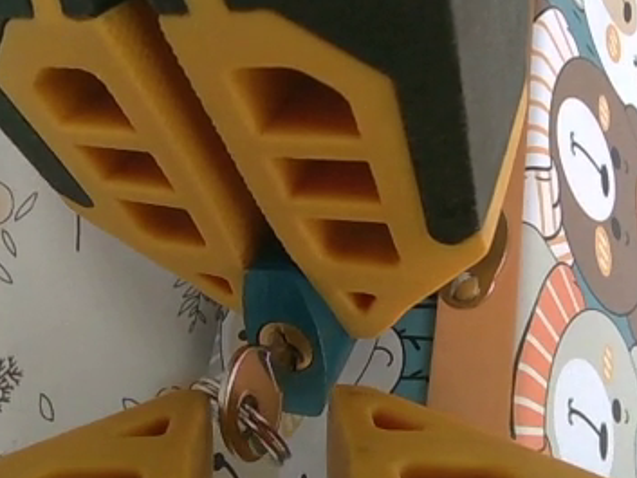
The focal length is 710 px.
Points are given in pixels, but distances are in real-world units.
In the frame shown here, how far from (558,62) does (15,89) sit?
102mm

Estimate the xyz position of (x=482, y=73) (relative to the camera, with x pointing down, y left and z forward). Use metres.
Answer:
(-0.014, -0.014, 0.061)

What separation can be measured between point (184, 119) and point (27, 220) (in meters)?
0.08

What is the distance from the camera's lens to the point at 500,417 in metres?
0.11

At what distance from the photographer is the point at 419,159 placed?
0.215 ft

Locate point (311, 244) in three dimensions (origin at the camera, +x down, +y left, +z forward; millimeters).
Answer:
(1, 1, 85)

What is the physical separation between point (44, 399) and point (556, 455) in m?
0.09

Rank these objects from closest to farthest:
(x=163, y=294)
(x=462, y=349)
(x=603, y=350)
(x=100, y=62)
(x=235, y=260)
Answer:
(x=100, y=62) < (x=235, y=260) < (x=462, y=349) < (x=603, y=350) < (x=163, y=294)

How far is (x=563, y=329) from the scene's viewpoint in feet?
0.41

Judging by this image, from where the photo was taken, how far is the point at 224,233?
0.291 ft

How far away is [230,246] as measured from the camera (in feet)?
0.30

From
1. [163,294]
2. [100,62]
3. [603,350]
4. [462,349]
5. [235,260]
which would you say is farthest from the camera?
[163,294]

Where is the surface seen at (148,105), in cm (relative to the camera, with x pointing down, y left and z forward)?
(-1.3, 1.7, 7.0)

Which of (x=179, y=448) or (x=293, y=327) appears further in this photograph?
(x=293, y=327)

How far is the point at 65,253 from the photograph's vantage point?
0.15 meters

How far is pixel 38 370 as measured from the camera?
13.9cm

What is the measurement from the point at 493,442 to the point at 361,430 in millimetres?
14

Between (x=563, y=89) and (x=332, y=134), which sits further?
(x=563, y=89)

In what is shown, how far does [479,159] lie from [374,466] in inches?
1.27

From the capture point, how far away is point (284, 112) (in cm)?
7.0

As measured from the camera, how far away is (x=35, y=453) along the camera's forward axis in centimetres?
7.4

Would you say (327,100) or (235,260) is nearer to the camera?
(327,100)

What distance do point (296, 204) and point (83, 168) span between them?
0.03 meters
